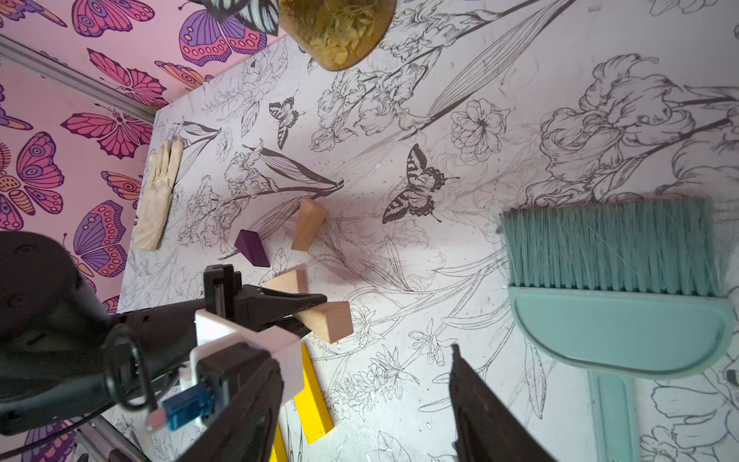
### Which direction on screen, down or up, brings the small beige block at pixel 311,214 to the yellow bar at pixel 316,422?
down

### Does moving the gripper forward 50 millimeters result in the fingertips stopping short of the yellow bar at pixel 316,422? Answer yes or no.
Yes

### What's the horizontal direction, as seen in this image, that the small beige block at pixel 311,214 should be moved to line up with the gripper?
right

